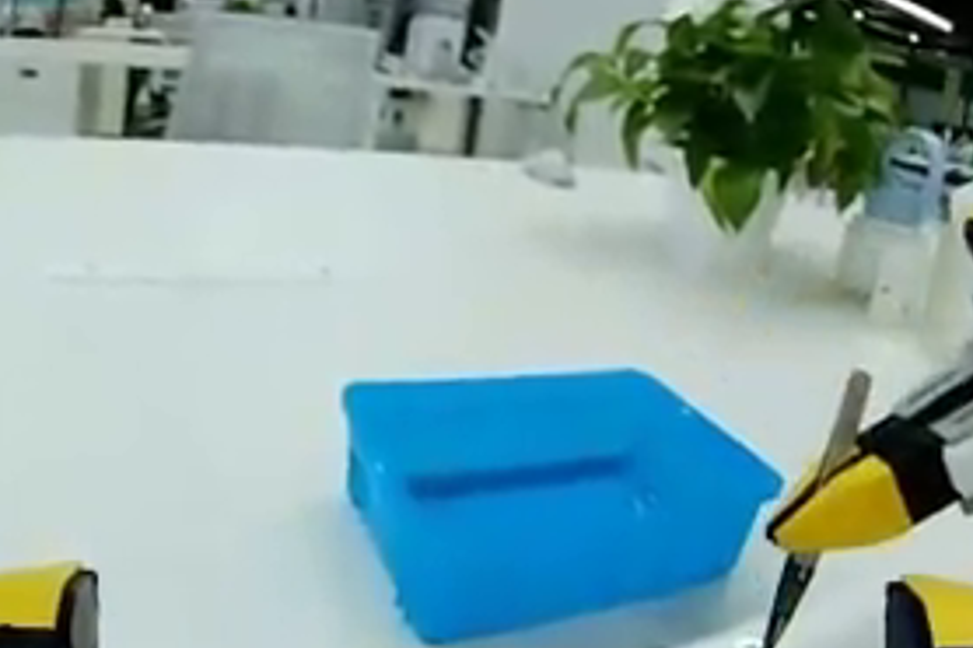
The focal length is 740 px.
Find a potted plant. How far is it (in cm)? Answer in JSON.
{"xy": [775, 103], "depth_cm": 72.2}
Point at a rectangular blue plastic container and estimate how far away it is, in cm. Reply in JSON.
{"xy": [523, 502], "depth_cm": 34.0}
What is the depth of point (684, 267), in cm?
82.1
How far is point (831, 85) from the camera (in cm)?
70.9
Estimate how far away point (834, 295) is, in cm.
79.5
